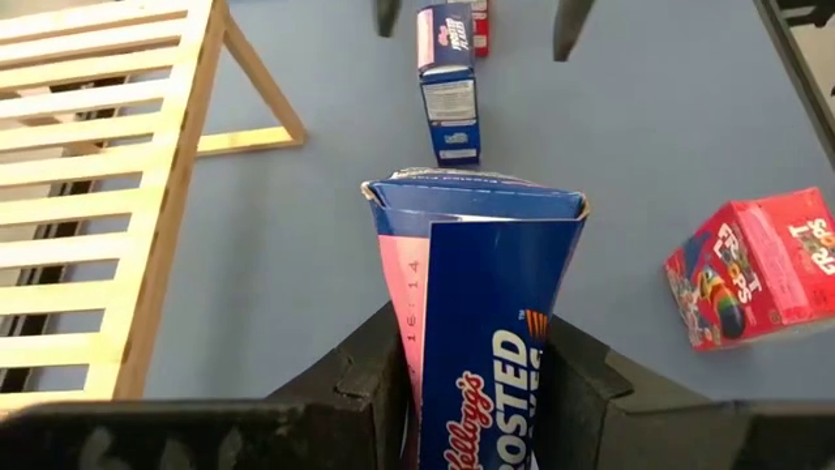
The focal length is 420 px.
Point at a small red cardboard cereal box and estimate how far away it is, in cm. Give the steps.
Location: (749, 269)
Edge pixels: (738, 201), (771, 332)
Span in pixels = √((771 − 738)² + (332 − 201)²) = 135 px
Actual span ≈ 7.1 cm
Distance from the camera = focal length × actual span / span in pixels = 420 × 7.1 / 135 = 22.1 cm
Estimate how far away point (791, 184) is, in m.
0.352
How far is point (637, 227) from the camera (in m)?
0.358
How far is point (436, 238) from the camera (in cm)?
6.7
